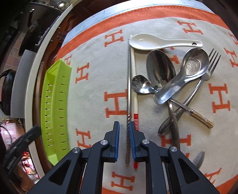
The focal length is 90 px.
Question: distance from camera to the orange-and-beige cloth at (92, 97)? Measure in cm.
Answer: Looks like 17 centimetres.

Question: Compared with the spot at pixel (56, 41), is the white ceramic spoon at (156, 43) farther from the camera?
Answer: no

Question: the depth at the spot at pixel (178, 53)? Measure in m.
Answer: Approximately 0.11 metres.

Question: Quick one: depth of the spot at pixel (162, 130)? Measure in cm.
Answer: Roughly 11 centimetres.

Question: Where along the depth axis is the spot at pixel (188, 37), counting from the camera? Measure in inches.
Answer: That's 4 inches.

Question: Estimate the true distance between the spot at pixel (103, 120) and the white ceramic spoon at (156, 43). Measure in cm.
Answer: ~16 centimetres

